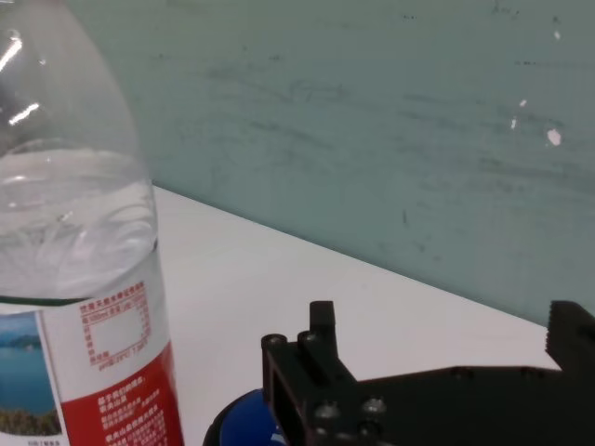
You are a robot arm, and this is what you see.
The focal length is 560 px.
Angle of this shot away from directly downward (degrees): 70°
